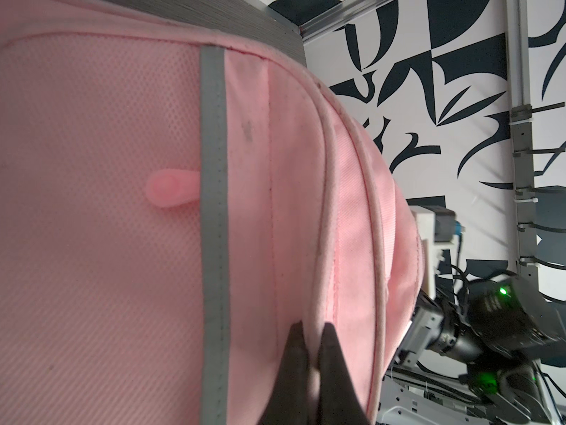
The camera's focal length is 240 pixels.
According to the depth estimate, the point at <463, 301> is 9.5 in from the camera.
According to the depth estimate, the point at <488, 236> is 20.9 in from the camera.
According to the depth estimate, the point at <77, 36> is 3.6 in from the camera.
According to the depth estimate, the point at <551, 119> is 16.3 in from the camera.
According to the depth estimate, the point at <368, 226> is 4.5 in from the camera.
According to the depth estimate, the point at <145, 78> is 3.7 in from the camera.
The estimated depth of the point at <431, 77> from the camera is 20.3 in.
